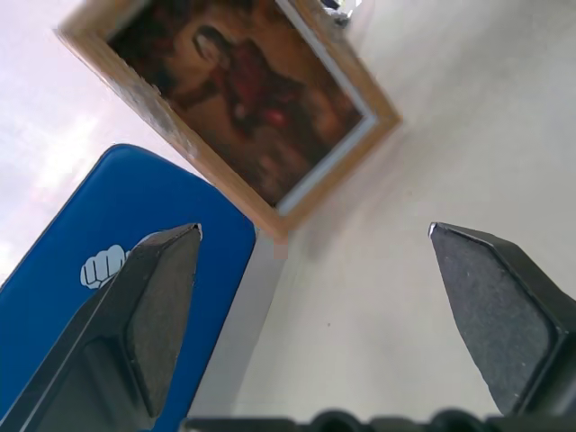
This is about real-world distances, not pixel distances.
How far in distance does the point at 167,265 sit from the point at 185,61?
17.4cm

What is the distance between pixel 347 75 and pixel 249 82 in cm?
6.2

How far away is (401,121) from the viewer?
25.4 centimetres

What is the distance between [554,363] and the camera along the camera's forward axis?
60 millimetres

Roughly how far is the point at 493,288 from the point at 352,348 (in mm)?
106

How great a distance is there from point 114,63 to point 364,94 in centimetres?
15.0

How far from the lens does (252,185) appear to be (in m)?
0.23

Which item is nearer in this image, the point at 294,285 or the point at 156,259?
the point at 156,259

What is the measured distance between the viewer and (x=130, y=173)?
338 millimetres

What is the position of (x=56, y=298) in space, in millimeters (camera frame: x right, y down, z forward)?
(-184, 64, 277)

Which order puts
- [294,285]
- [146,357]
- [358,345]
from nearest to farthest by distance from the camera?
1. [146,357]
2. [358,345]
3. [294,285]

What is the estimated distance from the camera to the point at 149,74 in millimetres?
209

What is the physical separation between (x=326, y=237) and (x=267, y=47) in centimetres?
13.3

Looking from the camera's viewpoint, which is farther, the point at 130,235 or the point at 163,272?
the point at 130,235

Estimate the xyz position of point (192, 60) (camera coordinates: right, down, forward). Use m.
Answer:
(-0.058, -0.095, 0.212)

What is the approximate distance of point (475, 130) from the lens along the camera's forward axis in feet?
0.58

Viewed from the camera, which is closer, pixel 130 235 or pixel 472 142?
pixel 472 142

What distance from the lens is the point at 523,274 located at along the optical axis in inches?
2.69

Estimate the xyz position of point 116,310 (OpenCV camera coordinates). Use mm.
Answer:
(-30, 17, 62)

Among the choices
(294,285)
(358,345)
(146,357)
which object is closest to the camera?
(146,357)

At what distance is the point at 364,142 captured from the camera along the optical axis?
231 mm

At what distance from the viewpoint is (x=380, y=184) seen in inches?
9.20

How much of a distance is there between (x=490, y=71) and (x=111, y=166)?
31.2 centimetres
